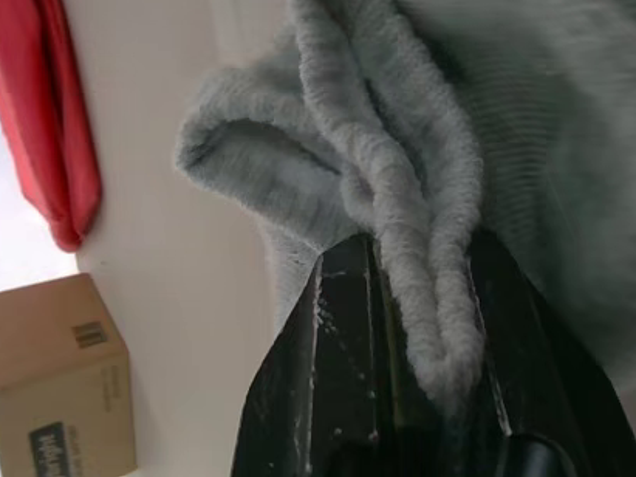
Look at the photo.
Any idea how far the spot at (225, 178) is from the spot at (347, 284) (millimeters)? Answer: Roughly 36 millimeters
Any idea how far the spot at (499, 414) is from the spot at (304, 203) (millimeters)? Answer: Roughly 48 millimeters
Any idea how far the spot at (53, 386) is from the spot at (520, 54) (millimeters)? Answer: Roughly 447 millimeters
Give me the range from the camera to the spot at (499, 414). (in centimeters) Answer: Roughly 5.8 centimeters
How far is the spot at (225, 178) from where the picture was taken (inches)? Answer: Roughly 3.9 inches
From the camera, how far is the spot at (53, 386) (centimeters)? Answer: Roughly 44.9 centimeters
